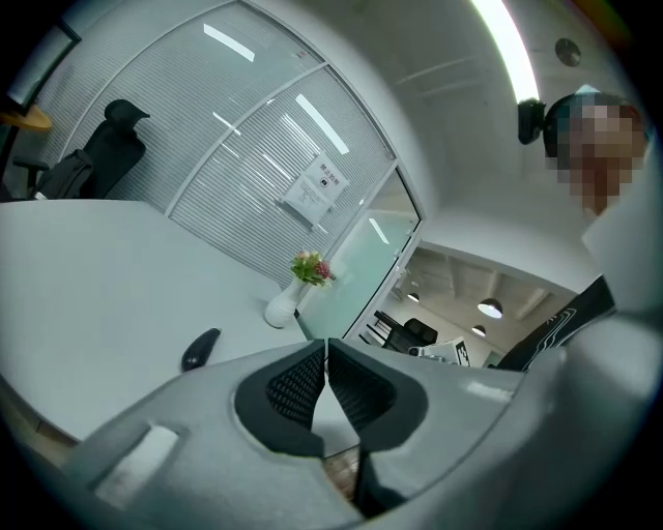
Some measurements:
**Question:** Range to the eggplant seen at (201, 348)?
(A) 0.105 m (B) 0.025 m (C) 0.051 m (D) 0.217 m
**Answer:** (D)

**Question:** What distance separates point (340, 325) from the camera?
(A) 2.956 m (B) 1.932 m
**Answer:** (B)

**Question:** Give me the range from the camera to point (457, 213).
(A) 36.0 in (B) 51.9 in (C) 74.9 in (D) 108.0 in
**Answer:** (C)

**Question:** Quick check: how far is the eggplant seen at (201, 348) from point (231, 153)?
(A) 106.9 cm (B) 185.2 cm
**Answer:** (A)

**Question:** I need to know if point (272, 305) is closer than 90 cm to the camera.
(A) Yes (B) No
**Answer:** (A)

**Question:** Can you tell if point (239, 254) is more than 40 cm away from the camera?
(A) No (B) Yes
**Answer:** (B)

